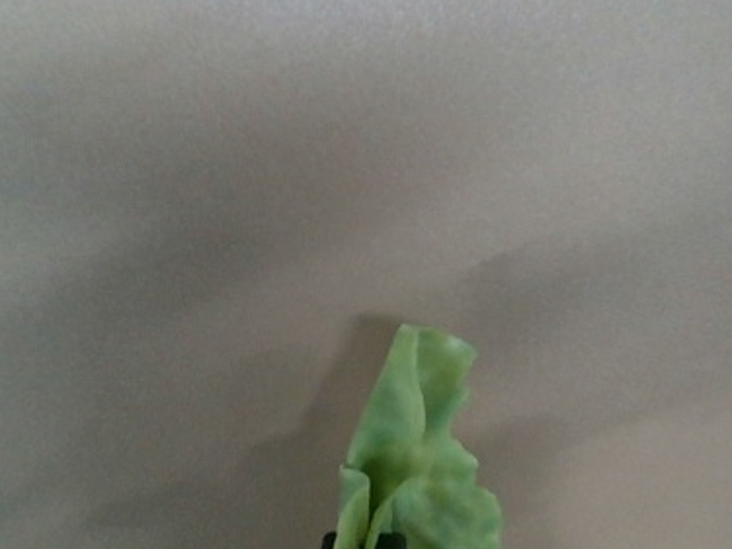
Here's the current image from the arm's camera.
Prompt: In this picture, how far from the camera is the spot at pixel (695, 71)?
A: 226 millimetres B: 483 millimetres C: 331 millimetres D: 155 millimetres
Response: D

Prompt: How distant is the spot at pixel (506, 508) from the leaf near (420, 460)?
A: 84 millimetres B: 162 millimetres C: 43 millimetres D: 23 millimetres
Response: C

Prompt: distance from camera to the leaf near (420, 460)?
A: 450 millimetres B: 224 millimetres C: 158 millimetres D: 317 millimetres
Response: C

Prompt: Distance, the spot at pixel (393, 284) to the spot at pixel (356, 4)?
A: 28 millimetres B: 14 millimetres C: 58 millimetres D: 120 millimetres
Response: C

Prompt: Using depth, how far is the spot at pixel (695, 71) from the spot at pixel (617, 192)?
A: 71 millimetres B: 29 millimetres C: 19 millimetres D: 46 millimetres
Response: B

Prompt: what depth is the spot at pixel (280, 155) at
A: 632 millimetres B: 314 millimetres C: 156 millimetres D: 1272 millimetres
Response: C

Prompt: Where along the depth axis is the spot at pixel (506, 508), counting from the camera?
A: 63 millimetres B: 109 millimetres C: 188 millimetres D: 324 millimetres
Response: C

